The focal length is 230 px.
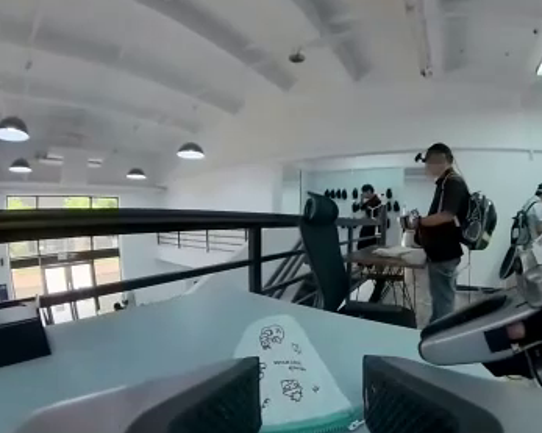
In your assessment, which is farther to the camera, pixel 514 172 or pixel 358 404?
pixel 514 172

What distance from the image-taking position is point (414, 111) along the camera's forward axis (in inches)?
137.75

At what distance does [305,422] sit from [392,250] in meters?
1.868

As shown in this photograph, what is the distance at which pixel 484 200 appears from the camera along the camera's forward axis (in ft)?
4.676

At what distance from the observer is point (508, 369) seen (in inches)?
4.61

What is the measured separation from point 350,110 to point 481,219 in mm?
3522

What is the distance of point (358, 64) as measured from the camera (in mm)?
3751

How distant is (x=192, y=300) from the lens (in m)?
0.691

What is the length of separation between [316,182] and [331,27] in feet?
13.175

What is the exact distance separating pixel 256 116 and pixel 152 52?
8.679ft

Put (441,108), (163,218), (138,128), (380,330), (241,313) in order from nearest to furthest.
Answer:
(380,330), (241,313), (163,218), (441,108), (138,128)

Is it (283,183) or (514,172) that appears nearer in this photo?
(514,172)

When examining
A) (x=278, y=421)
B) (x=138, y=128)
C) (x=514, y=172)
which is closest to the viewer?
(x=278, y=421)

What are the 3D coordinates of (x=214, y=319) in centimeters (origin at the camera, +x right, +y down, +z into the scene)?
(-14.5, 25.1, 55.6)

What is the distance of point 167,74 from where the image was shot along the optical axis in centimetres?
424.9

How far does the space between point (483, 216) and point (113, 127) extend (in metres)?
7.011

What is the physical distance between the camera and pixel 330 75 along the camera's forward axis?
4.257m

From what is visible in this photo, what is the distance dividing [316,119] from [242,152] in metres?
2.006

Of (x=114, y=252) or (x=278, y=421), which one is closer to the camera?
(x=278, y=421)

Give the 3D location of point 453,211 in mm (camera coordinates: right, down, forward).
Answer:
(1313, -65, 1409)

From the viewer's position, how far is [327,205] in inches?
51.87

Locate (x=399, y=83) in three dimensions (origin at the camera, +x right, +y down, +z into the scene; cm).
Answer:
(221.0, -250.0, 366.7)

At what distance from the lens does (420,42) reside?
8.239 feet
